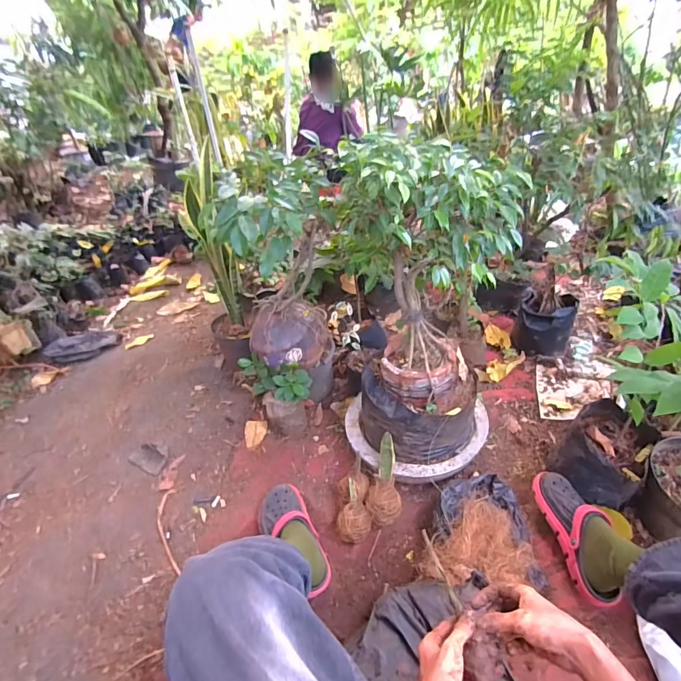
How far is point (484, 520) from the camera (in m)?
0.804
